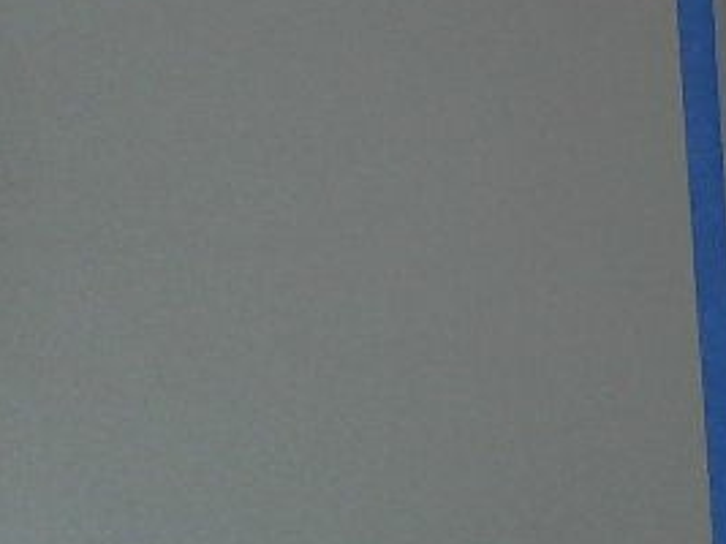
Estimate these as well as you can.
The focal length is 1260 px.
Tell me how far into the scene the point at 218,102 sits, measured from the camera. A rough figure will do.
approx. 35 cm
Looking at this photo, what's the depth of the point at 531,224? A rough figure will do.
approx. 34 cm
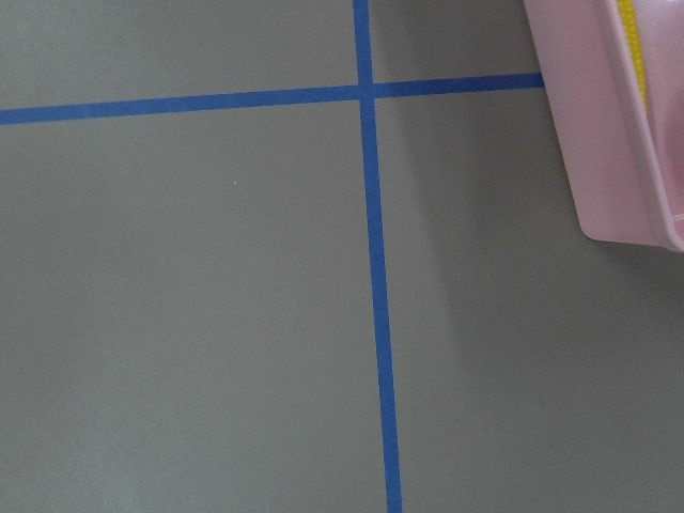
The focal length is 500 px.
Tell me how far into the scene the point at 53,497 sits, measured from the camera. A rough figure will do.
approx. 33 cm
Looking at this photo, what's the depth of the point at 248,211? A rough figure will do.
approx. 33 cm
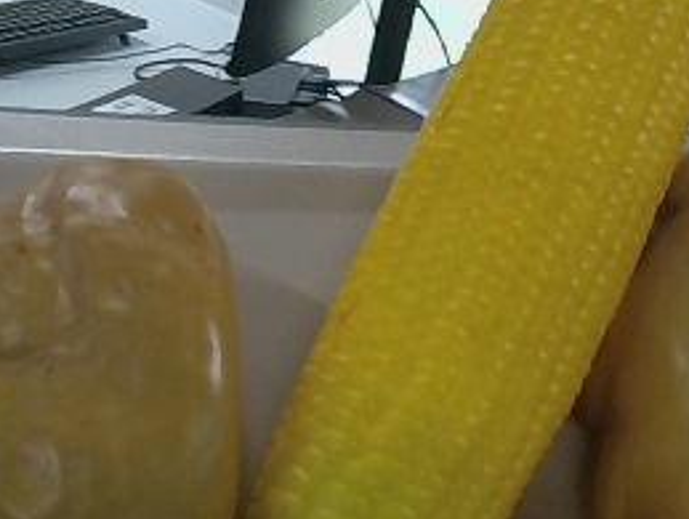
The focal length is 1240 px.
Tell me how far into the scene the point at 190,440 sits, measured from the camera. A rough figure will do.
approx. 17 cm
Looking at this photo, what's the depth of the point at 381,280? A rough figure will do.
approx. 19 cm
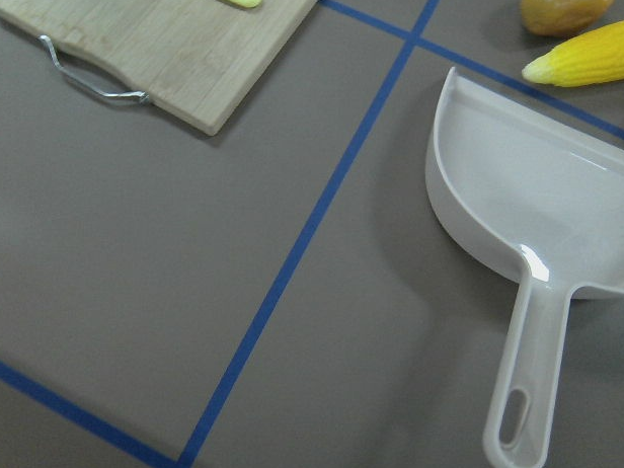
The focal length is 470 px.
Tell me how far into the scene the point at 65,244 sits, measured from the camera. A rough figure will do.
approx. 36 cm
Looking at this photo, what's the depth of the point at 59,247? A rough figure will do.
approx. 36 cm
